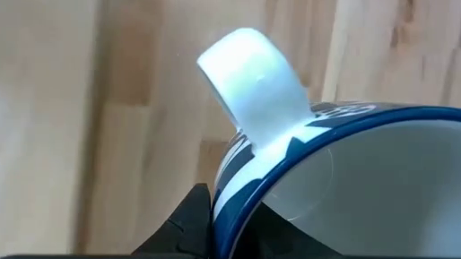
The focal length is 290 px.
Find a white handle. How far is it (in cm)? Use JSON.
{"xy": [259, 90], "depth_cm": 7.8}
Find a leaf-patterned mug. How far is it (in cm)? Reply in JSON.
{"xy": [360, 168], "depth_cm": 11.3}
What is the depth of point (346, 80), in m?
0.218
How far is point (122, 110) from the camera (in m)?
0.227
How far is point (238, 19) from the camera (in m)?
0.219
